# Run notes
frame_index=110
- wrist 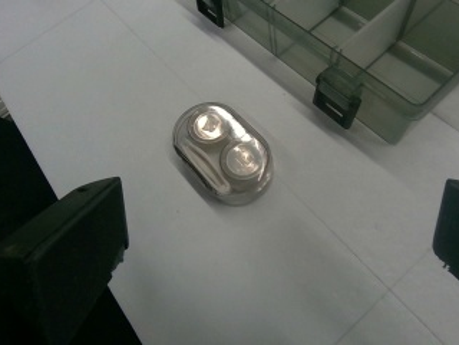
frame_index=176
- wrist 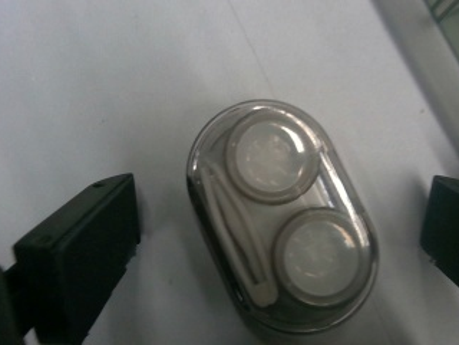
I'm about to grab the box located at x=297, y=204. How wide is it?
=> 4.3 cm.
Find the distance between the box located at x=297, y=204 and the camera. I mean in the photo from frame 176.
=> 8.3 cm.
